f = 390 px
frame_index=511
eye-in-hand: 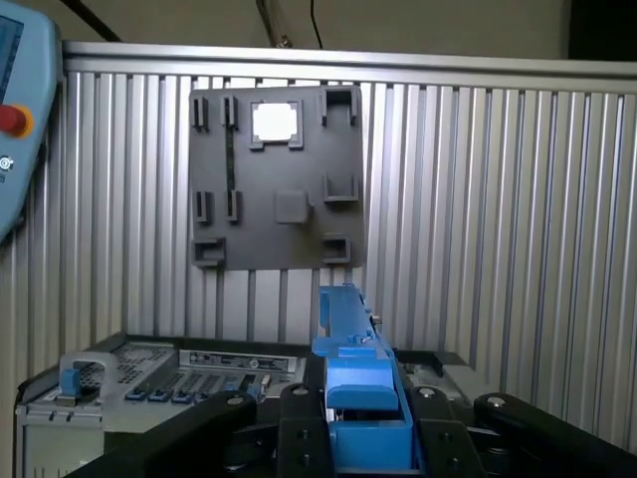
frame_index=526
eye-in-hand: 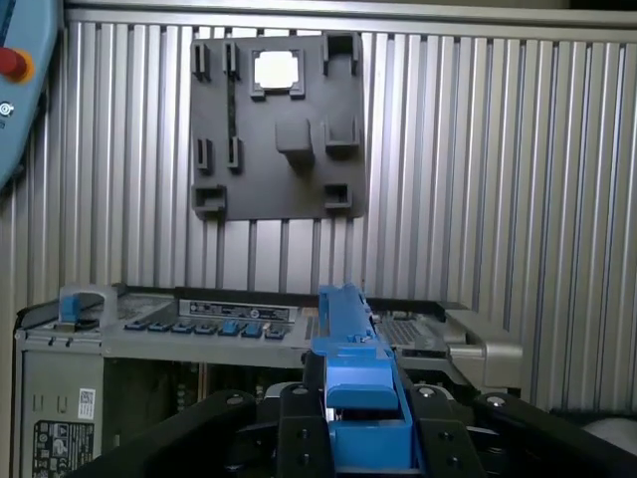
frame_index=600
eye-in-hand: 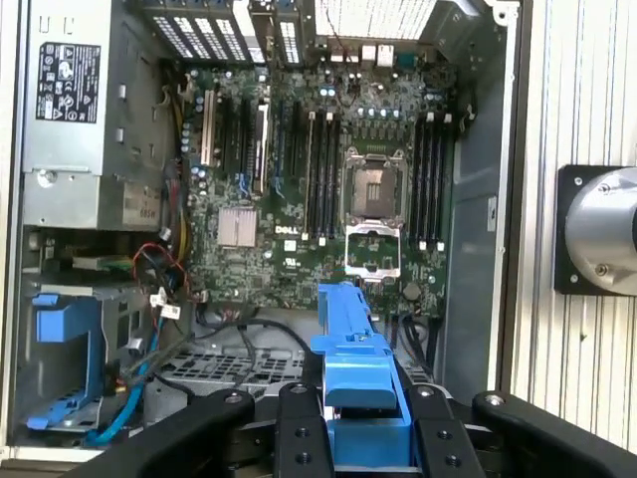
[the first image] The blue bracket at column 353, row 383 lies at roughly 4.0 in from the camera.
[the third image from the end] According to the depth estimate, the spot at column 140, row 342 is 18.8 in from the camera.
